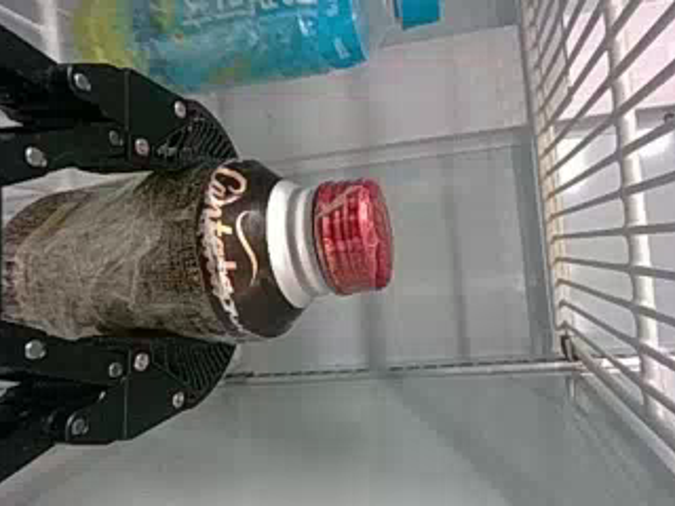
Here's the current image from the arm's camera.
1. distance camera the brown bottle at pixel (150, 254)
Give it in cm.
Around 14.5 centimetres
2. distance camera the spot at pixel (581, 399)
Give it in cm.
Around 26.7 centimetres
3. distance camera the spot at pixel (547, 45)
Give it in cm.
Around 30.5 centimetres
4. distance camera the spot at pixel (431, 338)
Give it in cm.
Around 39.6 centimetres
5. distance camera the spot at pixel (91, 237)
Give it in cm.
Around 15.6 centimetres
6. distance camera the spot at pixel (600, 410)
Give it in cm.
Around 24.6 centimetres
